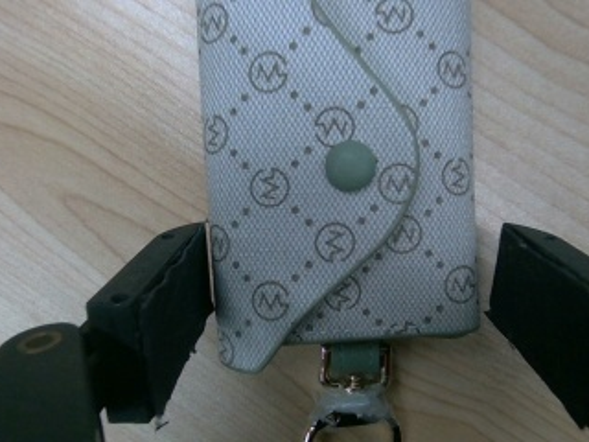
Operator: So how far away from us is the point at column 243, row 398 in this picture?
Robot: 114 mm.
Operator: Quick one: the grey monogrammed key pouch at pixel column 334, row 139 or the point at column 459, row 409, which is farther out from the camera?
Robot: The point at column 459, row 409.
